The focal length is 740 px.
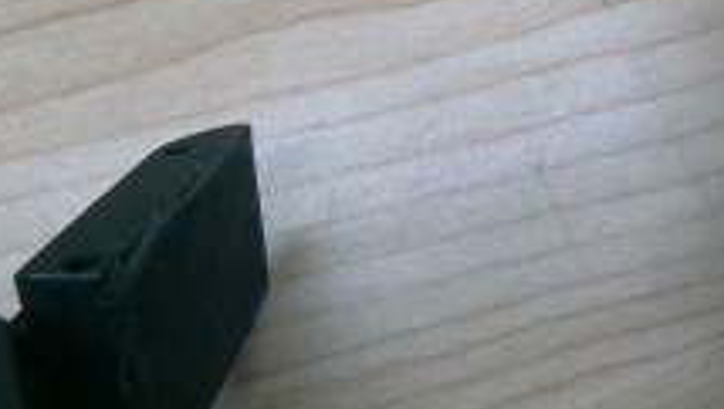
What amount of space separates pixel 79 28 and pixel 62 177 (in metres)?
0.027

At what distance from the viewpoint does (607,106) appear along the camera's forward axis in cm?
11.0

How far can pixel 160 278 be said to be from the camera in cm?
7.3

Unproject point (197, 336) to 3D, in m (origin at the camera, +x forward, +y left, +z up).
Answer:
(0.080, 0.017, -0.014)

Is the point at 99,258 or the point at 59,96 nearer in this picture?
the point at 99,258

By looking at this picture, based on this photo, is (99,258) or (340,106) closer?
(99,258)

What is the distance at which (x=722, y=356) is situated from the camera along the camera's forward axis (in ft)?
0.303

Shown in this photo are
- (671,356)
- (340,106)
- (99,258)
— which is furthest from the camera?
(340,106)

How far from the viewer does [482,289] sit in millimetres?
101

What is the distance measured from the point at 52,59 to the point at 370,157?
5.5 cm

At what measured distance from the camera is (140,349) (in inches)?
2.73

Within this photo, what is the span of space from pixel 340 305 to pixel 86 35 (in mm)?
64

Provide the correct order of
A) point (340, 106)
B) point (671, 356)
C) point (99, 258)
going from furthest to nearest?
point (340, 106), point (671, 356), point (99, 258)

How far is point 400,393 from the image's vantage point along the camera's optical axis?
97 mm

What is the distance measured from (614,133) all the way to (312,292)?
0.050 meters

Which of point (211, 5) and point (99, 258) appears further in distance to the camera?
point (211, 5)

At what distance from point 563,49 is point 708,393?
0.188 feet

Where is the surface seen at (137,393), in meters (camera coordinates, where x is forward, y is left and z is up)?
(0.069, 0.020, -0.017)

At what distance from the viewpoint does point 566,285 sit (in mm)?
99

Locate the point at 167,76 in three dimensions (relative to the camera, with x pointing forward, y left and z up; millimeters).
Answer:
(122, 30, 20)

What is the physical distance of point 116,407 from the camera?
6.9 cm

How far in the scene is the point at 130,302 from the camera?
2.66 inches

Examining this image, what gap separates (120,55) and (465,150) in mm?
58
